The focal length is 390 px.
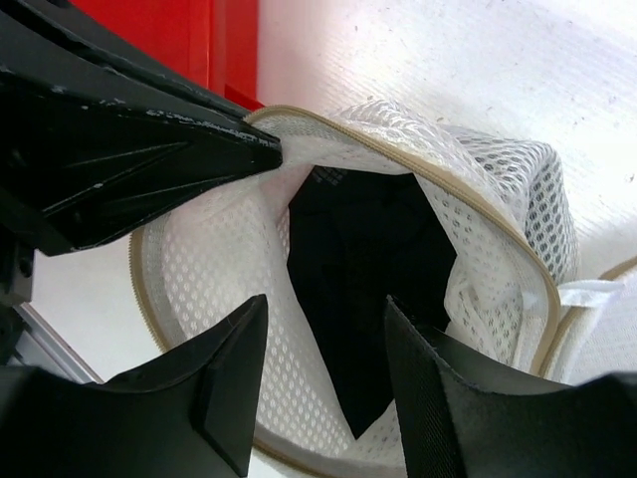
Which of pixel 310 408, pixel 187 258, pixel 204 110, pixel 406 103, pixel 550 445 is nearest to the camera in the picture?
pixel 550 445

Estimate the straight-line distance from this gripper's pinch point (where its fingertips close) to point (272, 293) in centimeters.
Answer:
3.1

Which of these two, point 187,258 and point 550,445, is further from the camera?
point 187,258

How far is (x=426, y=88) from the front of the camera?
0.226 metres

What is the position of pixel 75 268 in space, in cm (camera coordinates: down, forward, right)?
(1.9, 32.3, -20.9)

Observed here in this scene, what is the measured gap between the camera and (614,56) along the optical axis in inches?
7.72

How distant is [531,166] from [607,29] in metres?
0.120

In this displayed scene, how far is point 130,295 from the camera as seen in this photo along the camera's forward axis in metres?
0.305

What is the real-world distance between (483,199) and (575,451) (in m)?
0.089

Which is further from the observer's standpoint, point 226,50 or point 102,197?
point 226,50

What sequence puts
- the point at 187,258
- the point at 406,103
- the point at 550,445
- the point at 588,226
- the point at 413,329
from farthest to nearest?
the point at 406,103 > the point at 588,226 > the point at 187,258 > the point at 413,329 > the point at 550,445

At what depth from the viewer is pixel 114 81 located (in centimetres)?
10.4

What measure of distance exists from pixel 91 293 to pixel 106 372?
2.62 inches

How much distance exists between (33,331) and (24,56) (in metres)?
0.337

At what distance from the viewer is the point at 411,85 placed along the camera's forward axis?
22.8 cm

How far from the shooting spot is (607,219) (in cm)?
20.2

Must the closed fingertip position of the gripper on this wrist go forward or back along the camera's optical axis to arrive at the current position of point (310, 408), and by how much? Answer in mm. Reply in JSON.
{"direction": "forward", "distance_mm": 24}

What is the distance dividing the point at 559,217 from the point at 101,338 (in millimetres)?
333

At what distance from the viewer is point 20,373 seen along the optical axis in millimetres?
34

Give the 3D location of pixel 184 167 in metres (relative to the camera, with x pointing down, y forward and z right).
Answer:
(-0.026, 0.131, -0.048)

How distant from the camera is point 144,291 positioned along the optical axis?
14.4 centimetres

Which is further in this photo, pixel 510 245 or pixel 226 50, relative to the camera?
pixel 226 50

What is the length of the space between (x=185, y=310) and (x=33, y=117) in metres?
0.081

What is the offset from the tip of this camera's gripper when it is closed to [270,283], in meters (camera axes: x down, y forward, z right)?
(-0.001, 0.021, -0.023)

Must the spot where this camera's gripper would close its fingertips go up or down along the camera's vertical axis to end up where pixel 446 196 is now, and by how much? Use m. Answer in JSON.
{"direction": "up", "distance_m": 0.033}

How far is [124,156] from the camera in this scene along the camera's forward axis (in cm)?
11.7

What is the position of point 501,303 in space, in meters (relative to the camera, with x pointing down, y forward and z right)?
(0.022, 0.146, 0.065)
